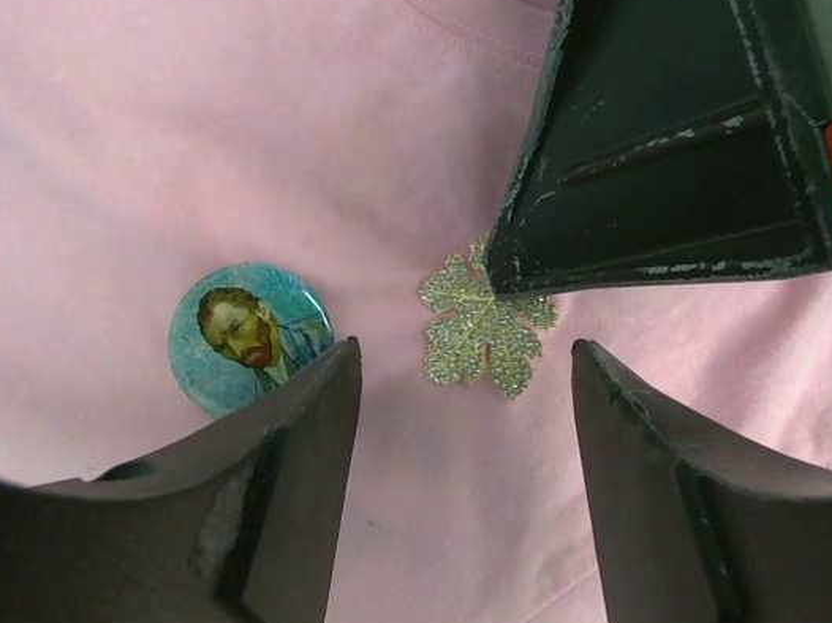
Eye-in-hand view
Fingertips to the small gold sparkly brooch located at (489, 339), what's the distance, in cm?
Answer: 1.8 cm
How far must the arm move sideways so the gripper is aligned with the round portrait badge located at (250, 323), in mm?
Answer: 56 mm left
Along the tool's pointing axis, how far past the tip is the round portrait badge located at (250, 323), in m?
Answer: 0.014 m
